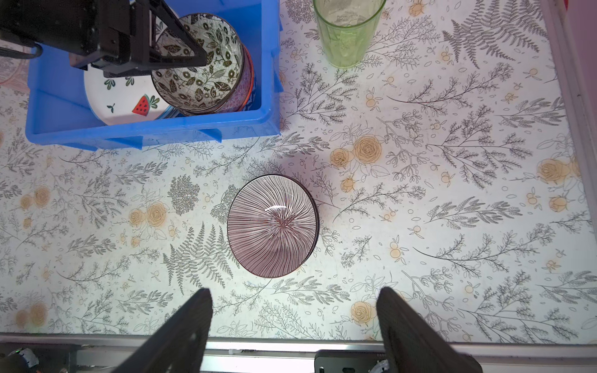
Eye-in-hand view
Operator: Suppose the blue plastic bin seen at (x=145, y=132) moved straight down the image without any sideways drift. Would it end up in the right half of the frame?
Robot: no
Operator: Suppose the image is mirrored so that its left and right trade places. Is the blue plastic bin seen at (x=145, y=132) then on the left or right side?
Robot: right
